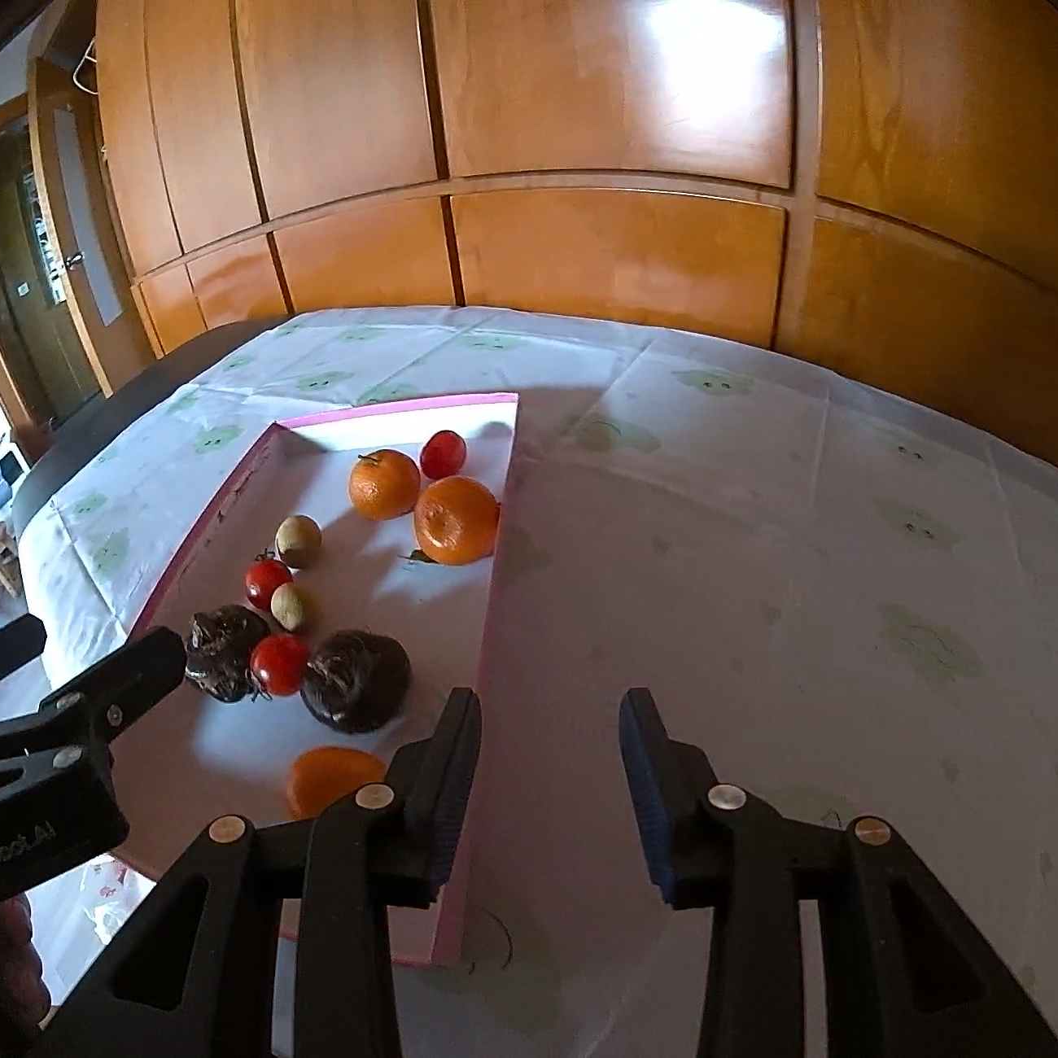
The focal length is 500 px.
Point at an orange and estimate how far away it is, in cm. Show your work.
Pixel: (458, 516)
Edge pixels: (456, 476), (456, 564)
Span in the image = 564 - 476 = 88 px
Physical span ≈ 4.0 cm
Distance = focal length · physical span / span in the image = 500 · 4.0 / 88 = 22.7 cm
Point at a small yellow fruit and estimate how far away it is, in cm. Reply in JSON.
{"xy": [299, 534], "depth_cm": 23.5}
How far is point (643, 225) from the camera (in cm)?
39.2
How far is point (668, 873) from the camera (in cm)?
6.6
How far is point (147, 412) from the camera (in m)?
0.482
